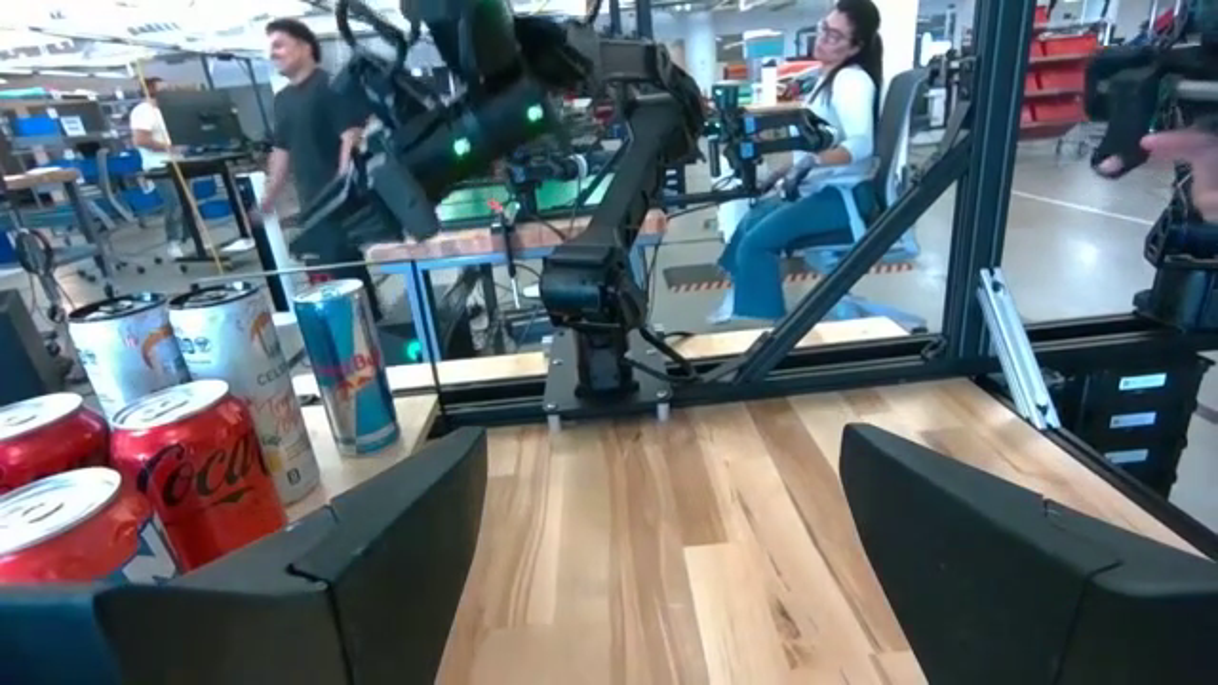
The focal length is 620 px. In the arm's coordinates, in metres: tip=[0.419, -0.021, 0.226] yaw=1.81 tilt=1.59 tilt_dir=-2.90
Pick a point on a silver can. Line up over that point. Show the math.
Silver can: pixel (120, 332)
Spot straight below the gripper: below the image
Gap right in the image ≈ -0.327 m
Gap up in the image ≈ 0.266 m
Image right, in the arm's axes = (cos(yaw), sin(yaw)) = (cos(1.81), sin(1.81)) = (-0.237, 0.972)
Image up, in the arm's axes = (-sin(yaw), cos(yaw)) = (-0.972, -0.237)
Move = gap right × image right + gap up × image up = -0.327 × (-0.237, 0.972) + 0.266 × (-0.972, -0.237) = (-0.181, -0.381) m
New position = tip + move = (0.419, -0.021) + (-0.181, -0.381) = (0.238, -0.402) m
Length of the move = √((-0.181)² + (-0.381)²) = 0.422 m
Lined up before moving (within 0.02 m)? 0.422 ≥ 0.02, so no
